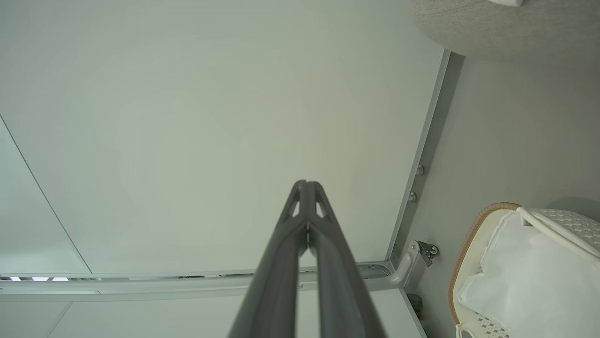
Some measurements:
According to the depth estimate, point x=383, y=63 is 57 centimeters from the camera.
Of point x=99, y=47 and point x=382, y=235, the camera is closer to point x=99, y=47.
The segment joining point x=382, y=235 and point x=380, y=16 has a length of 70 centimeters.
